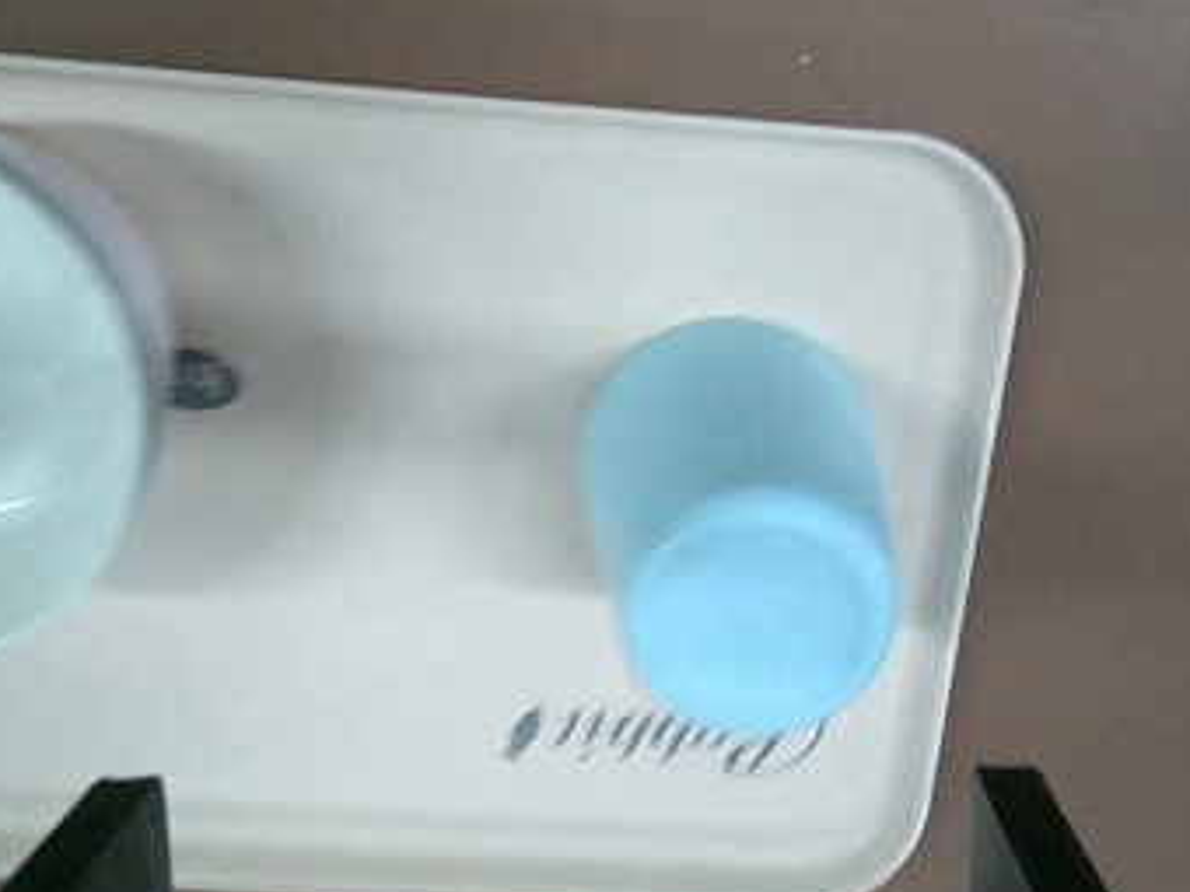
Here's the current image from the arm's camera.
(1) Find the blue cup and give the pixel.
Solution: (740, 508)
